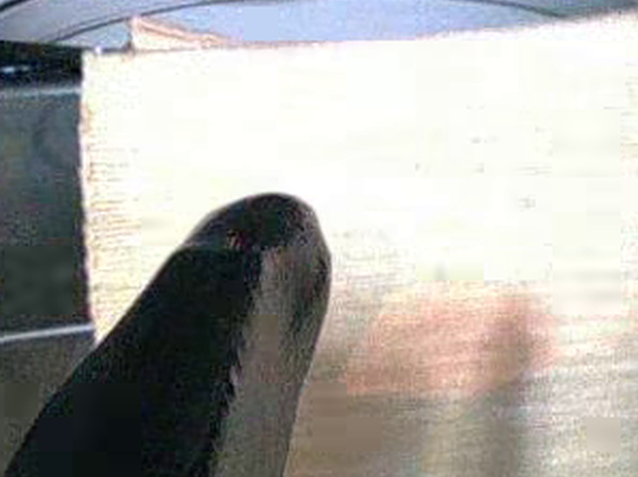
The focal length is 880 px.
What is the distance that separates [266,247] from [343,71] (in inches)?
2.96

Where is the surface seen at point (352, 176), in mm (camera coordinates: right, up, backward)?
(6, 11, -161)

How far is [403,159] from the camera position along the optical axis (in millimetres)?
161

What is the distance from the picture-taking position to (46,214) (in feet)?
0.546

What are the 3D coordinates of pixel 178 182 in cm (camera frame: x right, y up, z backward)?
(-2.5, 1.0, -16.2)

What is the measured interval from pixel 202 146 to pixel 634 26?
83 millimetres

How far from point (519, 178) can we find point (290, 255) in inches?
3.33

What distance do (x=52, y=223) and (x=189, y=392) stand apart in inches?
4.20

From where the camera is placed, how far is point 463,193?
0.163 metres

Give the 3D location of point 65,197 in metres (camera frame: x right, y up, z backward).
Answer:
(-0.046, 0.008, -0.165)

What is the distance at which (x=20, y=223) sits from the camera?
16.7cm

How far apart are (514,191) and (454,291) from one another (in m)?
0.023

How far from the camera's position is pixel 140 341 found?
75mm

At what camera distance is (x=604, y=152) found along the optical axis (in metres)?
0.164

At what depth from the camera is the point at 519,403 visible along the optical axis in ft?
0.584

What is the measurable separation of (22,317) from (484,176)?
0.091 meters

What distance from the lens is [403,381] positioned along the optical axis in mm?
175

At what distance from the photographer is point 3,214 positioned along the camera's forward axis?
16.6 centimetres
